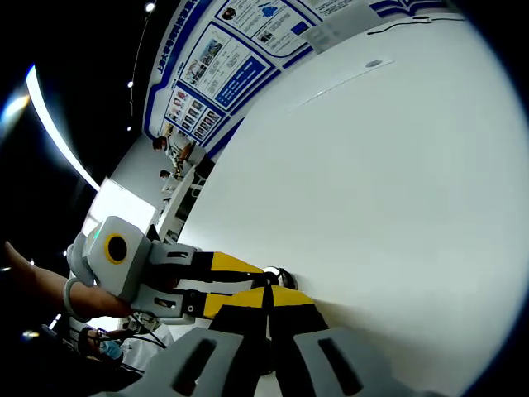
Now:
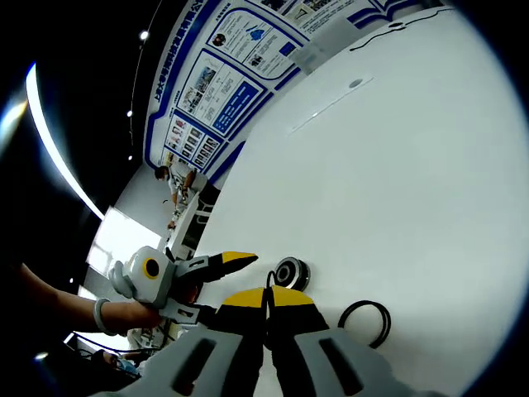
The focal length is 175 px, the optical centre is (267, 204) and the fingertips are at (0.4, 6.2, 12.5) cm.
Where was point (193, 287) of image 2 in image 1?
[172, 280]
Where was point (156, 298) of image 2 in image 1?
[122, 291]
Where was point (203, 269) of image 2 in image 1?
[184, 266]
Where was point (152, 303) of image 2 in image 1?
[118, 296]
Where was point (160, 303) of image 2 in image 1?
[128, 296]
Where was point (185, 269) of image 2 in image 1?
[162, 257]
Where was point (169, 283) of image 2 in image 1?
[139, 270]
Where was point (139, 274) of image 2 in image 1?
[99, 256]
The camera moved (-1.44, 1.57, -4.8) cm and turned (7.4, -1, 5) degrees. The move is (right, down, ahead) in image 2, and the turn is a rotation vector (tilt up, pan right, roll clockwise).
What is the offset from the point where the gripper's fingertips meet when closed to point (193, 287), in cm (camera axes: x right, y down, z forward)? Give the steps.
Same point in image 1: (172, 280)
Lens distortion: too large to triangulate
Estimated depth ≈ 22.3 cm
Right of the camera ≈ -11.1 cm
Down from the camera ≈ 12.4 cm
Offset = (right, down, depth) − fingertips = (-11.1, 12.4, 22.3) − (0.4, 6.2, 12.5) = (-11.5, 6.2, 9.8) cm
Between the fingers? no
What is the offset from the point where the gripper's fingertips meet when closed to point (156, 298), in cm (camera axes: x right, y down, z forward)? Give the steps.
Same point in image 1: (122, 291)
Lens distortion: too large to triangulate
Estimated depth ≈ 16.2 cm
Right of the camera ≈ -13.8 cm
Down from the camera ≈ 11.8 cm
Offset = (right, down, depth) − fingertips = (-13.8, 11.8, 16.2) − (0.4, 6.2, 12.5) = (-14.2, 5.6, 3.7) cm
Between the fingers? no
